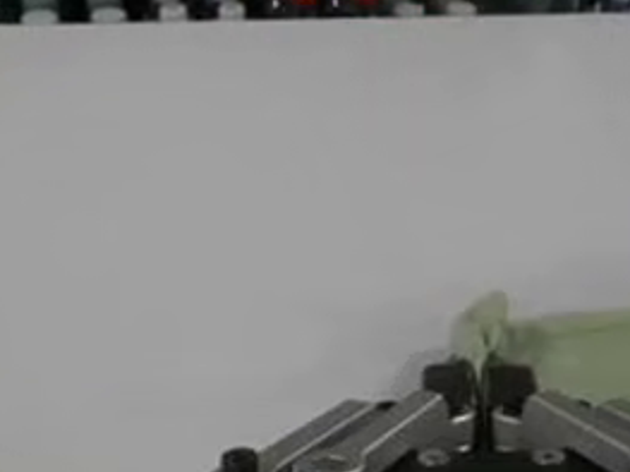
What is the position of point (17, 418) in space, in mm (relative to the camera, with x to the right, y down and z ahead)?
(-76, 47, 222)

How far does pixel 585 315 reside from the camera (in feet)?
0.814

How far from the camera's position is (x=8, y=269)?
0.267 meters

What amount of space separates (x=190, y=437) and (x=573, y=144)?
206 mm

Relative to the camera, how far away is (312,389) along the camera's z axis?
228 millimetres

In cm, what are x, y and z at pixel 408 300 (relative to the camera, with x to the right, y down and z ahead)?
(3.1, 2.1, 25.7)

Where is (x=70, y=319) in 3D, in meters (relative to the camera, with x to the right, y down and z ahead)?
(-0.072, 0.025, 0.250)

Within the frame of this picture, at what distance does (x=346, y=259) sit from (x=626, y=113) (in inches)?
6.72

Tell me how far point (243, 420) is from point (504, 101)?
207 millimetres

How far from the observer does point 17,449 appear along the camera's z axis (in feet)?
0.705

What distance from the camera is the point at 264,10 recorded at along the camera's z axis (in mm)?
982

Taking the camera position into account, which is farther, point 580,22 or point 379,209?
point 580,22

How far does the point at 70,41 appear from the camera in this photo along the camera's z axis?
1.284 ft

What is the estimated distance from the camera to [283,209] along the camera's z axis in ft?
0.965

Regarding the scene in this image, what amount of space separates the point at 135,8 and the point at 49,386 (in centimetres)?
85.0

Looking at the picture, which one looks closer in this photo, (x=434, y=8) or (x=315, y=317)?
(x=315, y=317)

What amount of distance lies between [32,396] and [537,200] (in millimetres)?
186

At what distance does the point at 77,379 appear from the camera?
23.3 cm

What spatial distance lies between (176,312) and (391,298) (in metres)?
0.067

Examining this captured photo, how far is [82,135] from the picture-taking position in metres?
0.329

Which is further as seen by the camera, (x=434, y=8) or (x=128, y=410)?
(x=434, y=8)

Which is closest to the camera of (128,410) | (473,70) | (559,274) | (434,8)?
(128,410)

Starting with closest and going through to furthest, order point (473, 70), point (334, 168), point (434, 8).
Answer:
point (334, 168) < point (473, 70) < point (434, 8)
